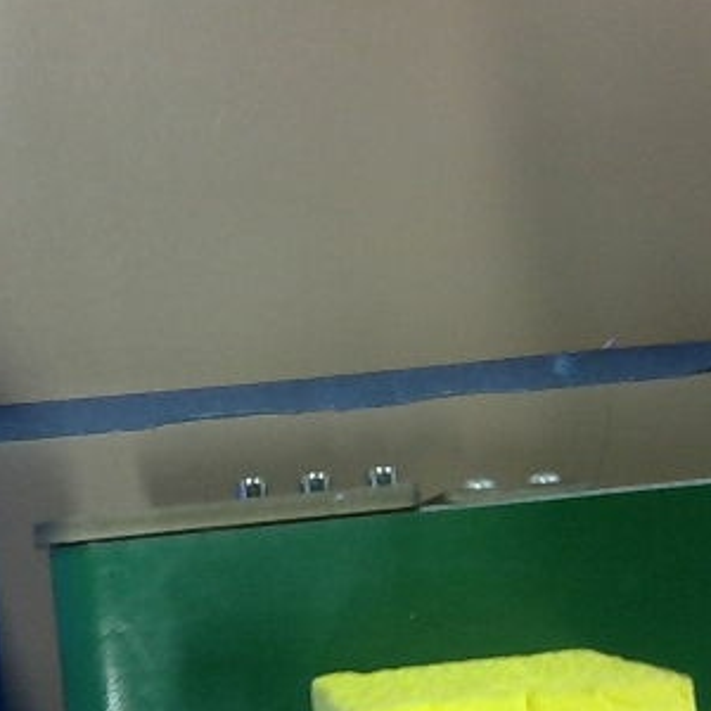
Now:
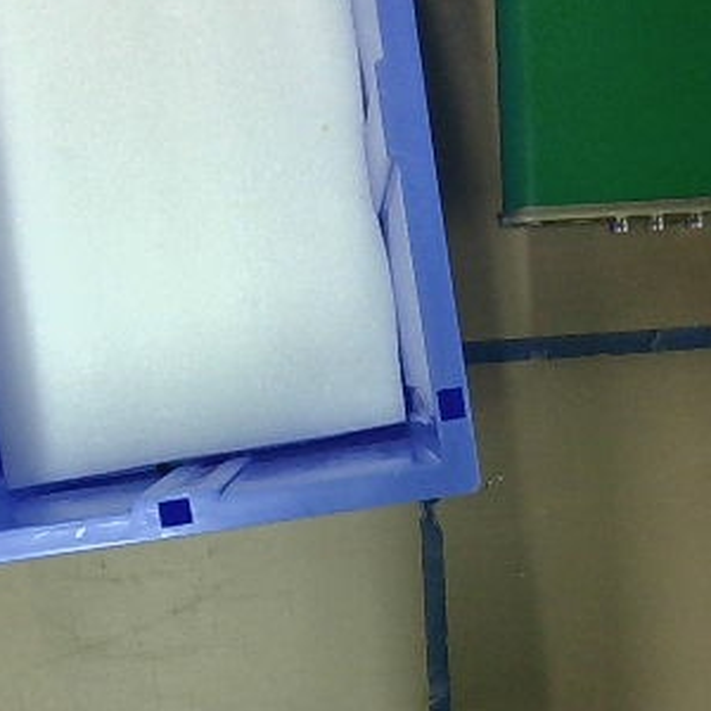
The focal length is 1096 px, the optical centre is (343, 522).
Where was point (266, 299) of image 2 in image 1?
out of view
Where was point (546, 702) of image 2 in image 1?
out of view
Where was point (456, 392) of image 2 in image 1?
out of view
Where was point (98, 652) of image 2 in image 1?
out of view
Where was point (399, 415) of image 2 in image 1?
out of view
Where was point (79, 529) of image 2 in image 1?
out of view
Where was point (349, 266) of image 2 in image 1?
out of view
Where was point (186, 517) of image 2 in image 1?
out of view
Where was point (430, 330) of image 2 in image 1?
out of view
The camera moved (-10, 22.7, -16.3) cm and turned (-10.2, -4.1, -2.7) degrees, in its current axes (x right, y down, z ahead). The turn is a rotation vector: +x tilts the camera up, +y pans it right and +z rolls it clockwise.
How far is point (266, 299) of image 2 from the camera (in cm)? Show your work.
Match in image 1: out of view, so can't triangulate
Depth by eye ≈ 44.8 cm
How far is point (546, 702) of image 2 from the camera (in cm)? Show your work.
Match in image 1: out of view, so can't triangulate
Depth by eye ≈ 50.9 cm
